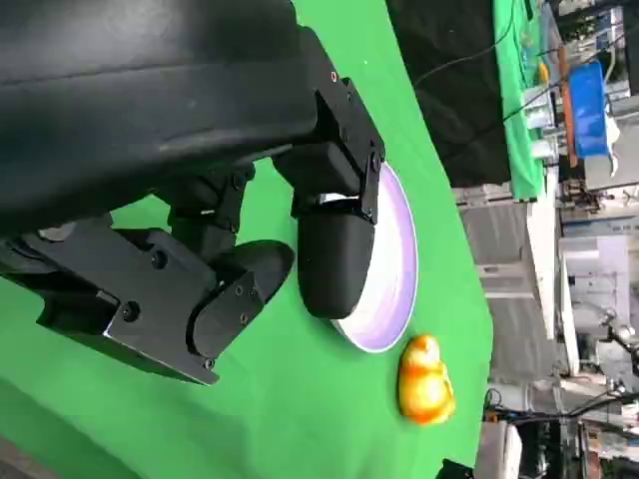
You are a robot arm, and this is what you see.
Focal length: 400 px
If you stretched a string from the plate at (404, 269) straight to the spot at (292, 223), how long would it be? Measure in cm. Reply in plain English.
=> The actual distance between the plate at (404, 269) and the spot at (292, 223) is close to 19.0 cm.
Give the depth of the spot at (303, 25) relative to the camera. Measure in cm. Reply in plain English.
=> Seen from the camera, the spot at (303, 25) lies at a depth of 35.8 cm.
How far away does the plate at (404, 269) sit from the point where this was shot? Measure in cm. Reply in plain English.
=> The distance between the lens and the plate at (404, 269) is 46.0 cm.
